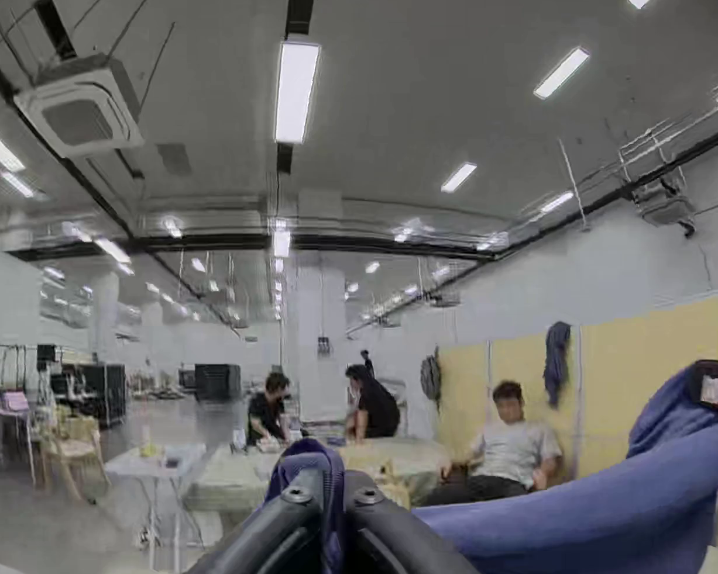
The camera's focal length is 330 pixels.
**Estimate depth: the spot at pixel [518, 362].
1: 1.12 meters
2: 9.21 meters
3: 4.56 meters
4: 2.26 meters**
4

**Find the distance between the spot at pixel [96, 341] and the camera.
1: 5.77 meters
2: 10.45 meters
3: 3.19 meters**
1

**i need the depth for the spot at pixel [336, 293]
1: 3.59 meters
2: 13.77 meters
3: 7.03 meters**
3

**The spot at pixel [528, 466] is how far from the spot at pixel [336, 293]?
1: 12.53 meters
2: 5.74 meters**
2

